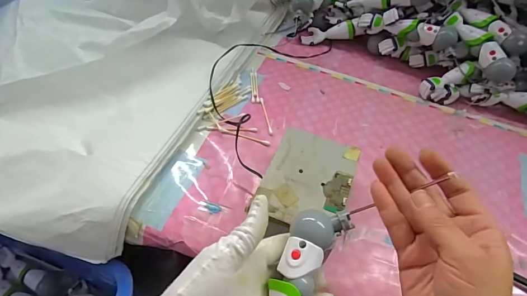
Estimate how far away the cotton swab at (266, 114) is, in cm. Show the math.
Edge pixels: (261, 97), (271, 135)
True span ≈ 5.7 cm
Apparent span = sqrt((271 - 261)^2 + (135 - 97)^2) = 39 px
Focal length ≈ 330 px
Depth = focal length * true span / apparent span = 330 * 5.7 / 39 = 48.2 cm
